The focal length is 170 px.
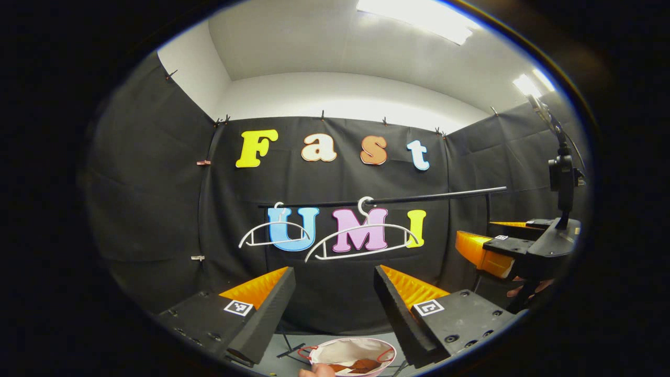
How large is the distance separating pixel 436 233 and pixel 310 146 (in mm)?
1186

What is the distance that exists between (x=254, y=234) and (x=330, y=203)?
64.7cm

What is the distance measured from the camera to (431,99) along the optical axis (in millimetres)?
1731

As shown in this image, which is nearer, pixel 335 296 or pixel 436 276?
pixel 335 296

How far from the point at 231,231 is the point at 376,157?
3.812ft

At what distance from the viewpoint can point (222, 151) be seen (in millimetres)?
1023

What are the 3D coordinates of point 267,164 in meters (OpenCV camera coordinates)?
(-0.451, -0.207, 1.065)

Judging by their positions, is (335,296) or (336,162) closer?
(335,296)

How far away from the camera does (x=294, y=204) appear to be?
65.1 centimetres

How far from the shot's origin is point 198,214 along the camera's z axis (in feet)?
2.694

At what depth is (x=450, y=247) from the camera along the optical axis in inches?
39.42

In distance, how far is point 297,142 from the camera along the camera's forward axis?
1.153 meters

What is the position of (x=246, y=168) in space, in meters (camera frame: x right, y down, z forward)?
(-0.602, -0.176, 1.029)

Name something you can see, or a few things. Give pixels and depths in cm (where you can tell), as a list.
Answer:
- hamper (350,347)
- rail (419,198): 42.3 cm
- clothes (361,365)

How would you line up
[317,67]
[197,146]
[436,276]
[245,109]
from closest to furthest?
1. [197,146]
2. [436,276]
3. [245,109]
4. [317,67]

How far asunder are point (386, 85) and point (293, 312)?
2921 mm

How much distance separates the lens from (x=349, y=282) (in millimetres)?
893

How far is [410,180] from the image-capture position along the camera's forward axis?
115.7 cm
